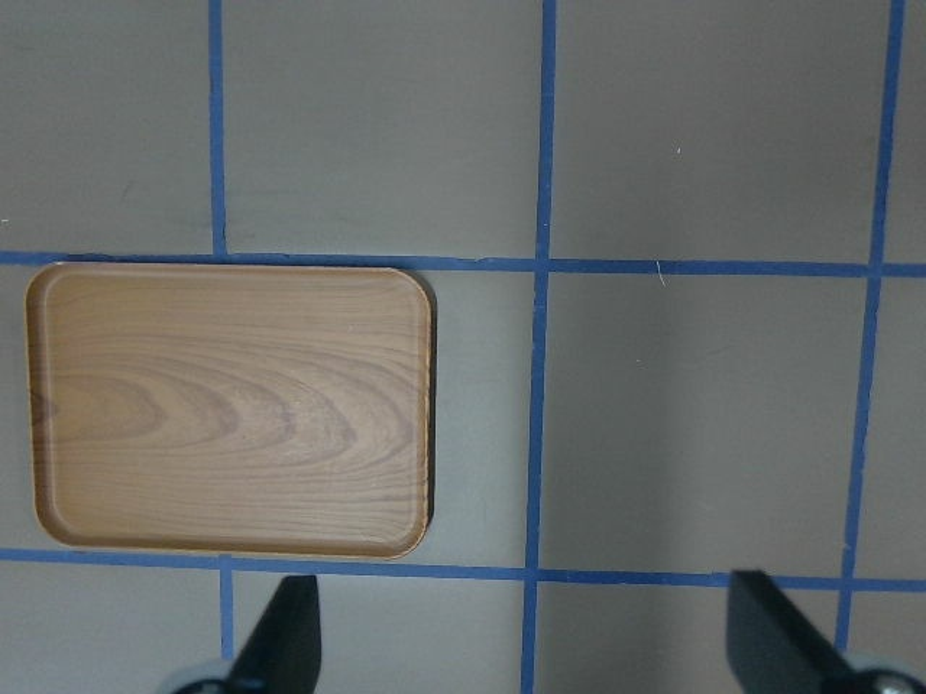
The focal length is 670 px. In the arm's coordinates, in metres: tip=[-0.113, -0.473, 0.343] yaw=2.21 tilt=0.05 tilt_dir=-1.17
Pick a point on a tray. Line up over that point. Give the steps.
Tray: pixel (226, 408)
Going straight down, the gripper lands at: (504, 380)
Gap right in the image ≈ -0.215 m
Gap up in the image ≈ -0.021 m
Image right, in the arm's axes = (cos(yaw), sin(yaw)) = (cos(2.21), sin(2.21)) = (-0.597, 0.803)
Image up, in the arm's axes = (-sin(yaw), cos(yaw)) = (-0.803, -0.597)
Move = gap right × image right + gap up × image up = -0.215 × (-0.597, 0.803) + (-0.021) × (-0.803, -0.597) = (0.145, -0.160) m
Goal = tip + move = (-0.113, -0.473) + (0.145, -0.160) = (0.032, -0.633) m
Distance to move = √(0.145² + (-0.160)²) = 0.216 m
Lined up to begin with (within 0.02 m)? 0.216 ≥ 0.02, so no
